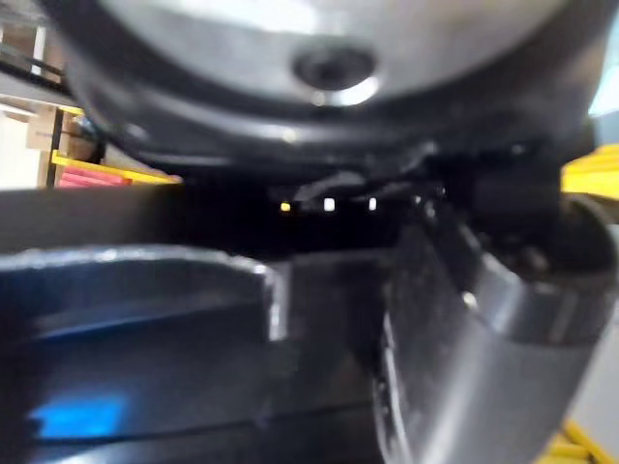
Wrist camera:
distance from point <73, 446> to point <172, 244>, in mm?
roughly 72 millimeters

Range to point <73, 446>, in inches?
roughly 3.2 inches

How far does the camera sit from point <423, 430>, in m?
roughly 0.058 meters

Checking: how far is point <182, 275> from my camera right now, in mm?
roughly 66 millimeters

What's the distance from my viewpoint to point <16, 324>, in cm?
roughly 6.7 centimeters

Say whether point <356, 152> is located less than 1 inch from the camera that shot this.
no

